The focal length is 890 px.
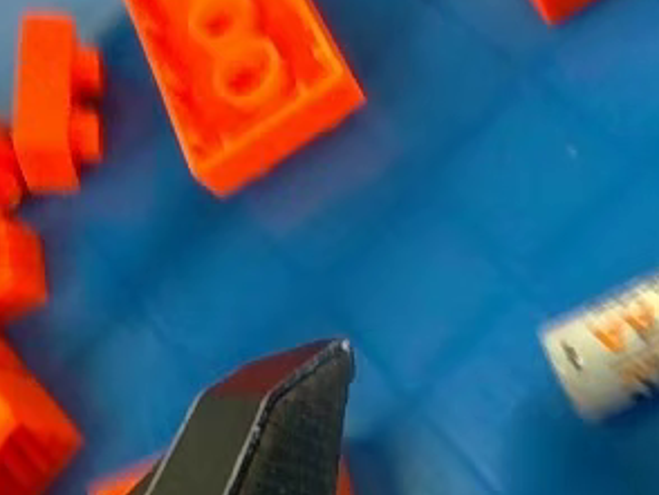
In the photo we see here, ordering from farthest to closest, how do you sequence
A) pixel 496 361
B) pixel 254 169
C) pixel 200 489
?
1. pixel 254 169
2. pixel 496 361
3. pixel 200 489

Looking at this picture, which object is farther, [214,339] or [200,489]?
[214,339]

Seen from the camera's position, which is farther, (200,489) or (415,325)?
(415,325)

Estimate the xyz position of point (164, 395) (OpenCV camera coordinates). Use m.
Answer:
(-0.027, 0.025, 0.150)

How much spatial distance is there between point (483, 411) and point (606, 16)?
0.068 metres

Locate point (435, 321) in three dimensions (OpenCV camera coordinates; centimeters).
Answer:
(1.6, 1.1, 13.4)

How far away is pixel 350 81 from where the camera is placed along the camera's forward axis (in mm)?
148

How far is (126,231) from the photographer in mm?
168

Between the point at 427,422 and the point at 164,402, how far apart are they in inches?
1.83

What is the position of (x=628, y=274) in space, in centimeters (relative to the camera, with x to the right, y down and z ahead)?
(4.3, 0.4, 12.3)

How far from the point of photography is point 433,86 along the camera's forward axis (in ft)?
0.499

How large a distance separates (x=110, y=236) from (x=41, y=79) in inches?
1.23

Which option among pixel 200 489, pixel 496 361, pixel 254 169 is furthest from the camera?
pixel 254 169

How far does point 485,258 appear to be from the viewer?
13.5 cm

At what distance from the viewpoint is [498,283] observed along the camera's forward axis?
13.2cm

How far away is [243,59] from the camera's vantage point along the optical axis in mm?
154

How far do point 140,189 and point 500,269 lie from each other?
0.072 metres

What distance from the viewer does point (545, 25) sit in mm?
147

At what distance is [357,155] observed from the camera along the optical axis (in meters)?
0.153

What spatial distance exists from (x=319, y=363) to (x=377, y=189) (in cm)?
5.9

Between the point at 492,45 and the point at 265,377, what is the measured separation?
0.282ft

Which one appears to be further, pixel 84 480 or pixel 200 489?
pixel 84 480

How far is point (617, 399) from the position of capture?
0.363ft
